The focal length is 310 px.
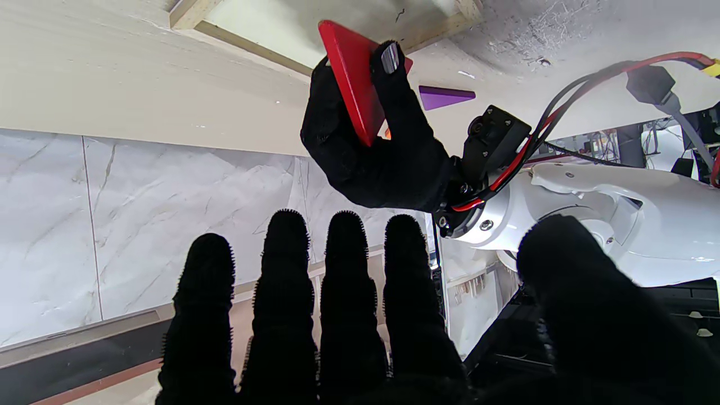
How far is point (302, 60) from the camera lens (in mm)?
280

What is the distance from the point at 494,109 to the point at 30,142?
0.57 meters

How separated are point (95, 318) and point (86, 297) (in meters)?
0.03

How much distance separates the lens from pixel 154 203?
1.713ft

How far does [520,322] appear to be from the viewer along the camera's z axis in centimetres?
389.0

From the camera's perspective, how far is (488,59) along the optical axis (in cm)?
32.2

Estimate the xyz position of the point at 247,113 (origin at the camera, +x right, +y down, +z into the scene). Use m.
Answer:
(-0.136, -0.124, 0.404)

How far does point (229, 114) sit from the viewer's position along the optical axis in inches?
15.62

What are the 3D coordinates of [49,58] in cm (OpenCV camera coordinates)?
(-23.5, -11.6, 23.5)

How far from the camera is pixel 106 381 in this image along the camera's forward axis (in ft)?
1.45

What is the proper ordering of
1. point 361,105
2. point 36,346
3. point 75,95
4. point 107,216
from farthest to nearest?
point 107,216 → point 36,346 → point 75,95 → point 361,105

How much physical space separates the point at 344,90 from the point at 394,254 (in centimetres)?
11.4

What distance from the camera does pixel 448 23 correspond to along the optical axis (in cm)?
23.7

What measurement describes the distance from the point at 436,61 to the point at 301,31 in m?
0.15

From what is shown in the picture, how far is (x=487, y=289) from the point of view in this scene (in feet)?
7.03

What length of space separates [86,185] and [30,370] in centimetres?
25.4

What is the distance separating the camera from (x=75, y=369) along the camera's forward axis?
1.375 feet

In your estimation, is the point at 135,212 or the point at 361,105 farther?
the point at 135,212

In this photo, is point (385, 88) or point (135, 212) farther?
point (135, 212)

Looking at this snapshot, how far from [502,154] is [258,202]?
21.61 inches

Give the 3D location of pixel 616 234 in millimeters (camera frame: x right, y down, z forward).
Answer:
(228, 23, 260)

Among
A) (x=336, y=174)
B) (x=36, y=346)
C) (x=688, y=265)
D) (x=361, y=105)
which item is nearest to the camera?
(x=361, y=105)

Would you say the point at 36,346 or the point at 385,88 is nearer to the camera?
the point at 385,88
